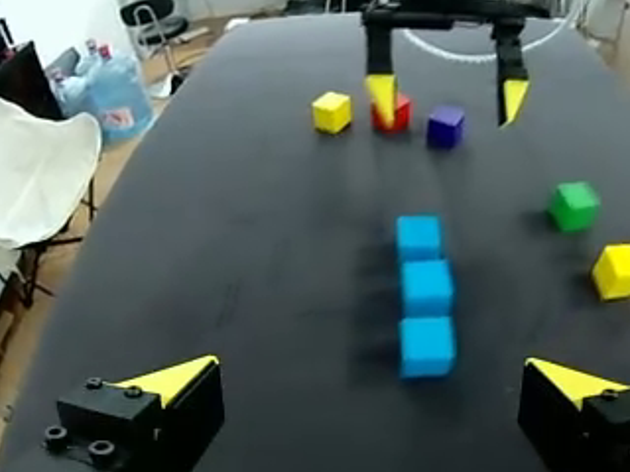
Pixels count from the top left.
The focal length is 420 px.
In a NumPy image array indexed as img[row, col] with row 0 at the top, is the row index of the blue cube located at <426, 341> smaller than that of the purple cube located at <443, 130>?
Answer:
No
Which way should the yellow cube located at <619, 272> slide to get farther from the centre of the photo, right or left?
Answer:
Right
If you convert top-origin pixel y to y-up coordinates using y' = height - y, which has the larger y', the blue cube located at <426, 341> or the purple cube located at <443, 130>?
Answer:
The purple cube
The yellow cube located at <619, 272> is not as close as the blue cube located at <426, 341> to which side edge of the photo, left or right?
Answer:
Left
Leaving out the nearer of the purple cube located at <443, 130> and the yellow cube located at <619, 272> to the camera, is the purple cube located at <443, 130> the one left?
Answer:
Yes
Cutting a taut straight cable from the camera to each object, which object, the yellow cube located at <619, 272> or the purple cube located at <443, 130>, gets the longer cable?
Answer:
The purple cube
